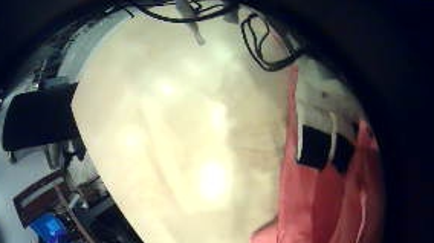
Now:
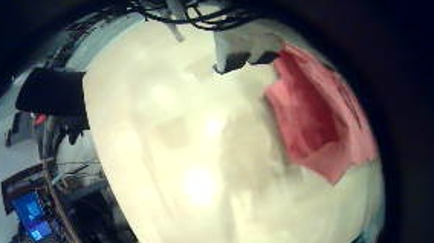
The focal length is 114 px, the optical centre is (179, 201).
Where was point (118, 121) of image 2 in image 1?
[138, 187]
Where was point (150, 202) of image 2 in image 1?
out of view
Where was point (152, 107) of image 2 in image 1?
[186, 188]
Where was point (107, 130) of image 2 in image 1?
[126, 191]
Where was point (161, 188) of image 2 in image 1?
out of view
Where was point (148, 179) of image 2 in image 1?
out of view
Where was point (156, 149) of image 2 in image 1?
[195, 231]
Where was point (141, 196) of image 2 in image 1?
out of view
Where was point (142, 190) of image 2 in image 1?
out of view
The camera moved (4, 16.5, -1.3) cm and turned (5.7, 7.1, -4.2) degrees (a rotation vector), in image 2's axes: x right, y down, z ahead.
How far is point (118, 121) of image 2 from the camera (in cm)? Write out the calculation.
In image 1: (138, 187)
Lens distortion: too large to triangulate
Estimated depth: about 19.8 cm
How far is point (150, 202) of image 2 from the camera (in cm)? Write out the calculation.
In image 1: out of view, so can't triangulate
Estimated depth: about 25.0 cm
